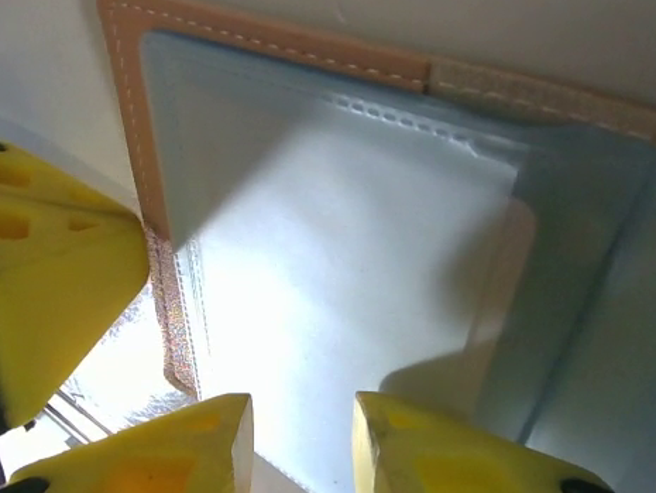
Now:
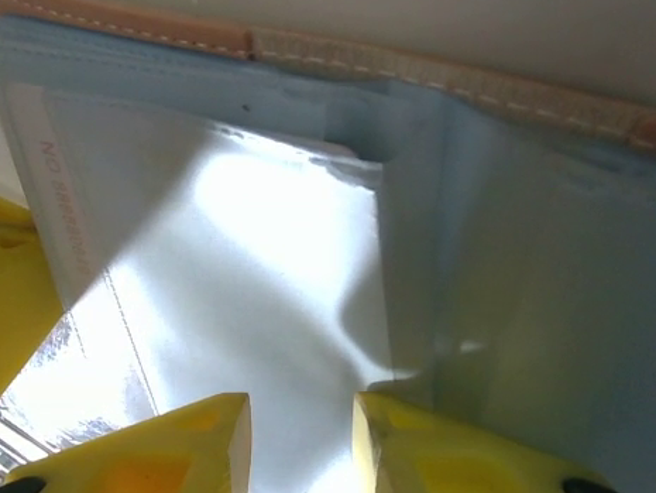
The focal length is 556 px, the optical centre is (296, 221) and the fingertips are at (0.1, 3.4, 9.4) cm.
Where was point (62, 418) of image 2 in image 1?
[131, 398]
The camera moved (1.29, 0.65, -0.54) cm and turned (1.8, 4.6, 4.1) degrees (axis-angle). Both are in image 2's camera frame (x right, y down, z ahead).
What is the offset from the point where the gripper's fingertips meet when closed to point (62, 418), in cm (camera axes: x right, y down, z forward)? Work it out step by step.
In image 1: (131, 398)
Lens distortion: small
Without the rotation = (131, 398) rotated by (-1.8, -4.6, -4.1) degrees = (93, 436)
Shift in x = 93 - 62 = 31 px
Pixels from centre = 93 - 296 = -203 px
Depth = (focal length * move right - pixels from centre * move ahead) / shift = (556 * 1.29 - (-203) * (-0.54)) / 31 = (717.24 - 109.62) / 31 = 607.62 / 31 = 19.6 cm
Right of the camera = (x - centre x) * depth / focal length = (62 - 296) * 19.6 / 556 = -8.2 cm
Down from the camera = (y - centre y) * depth / focal length = (418 - 221) * 19.6 / 556 = 6.9 cm
From the fingertips = (right, down, depth) - fingertips = (-8.2, 6.9, 19.6) - (0.1, 3.4, 9.4) = (-8.3, 3.5, 10.2) cm
Would the fingertips close on that exact spot? no
